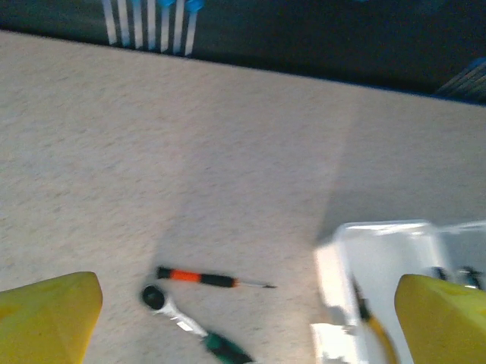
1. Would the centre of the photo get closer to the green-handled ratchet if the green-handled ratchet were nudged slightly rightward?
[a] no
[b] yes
[b] yes
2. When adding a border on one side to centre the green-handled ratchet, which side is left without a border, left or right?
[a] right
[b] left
[a] right
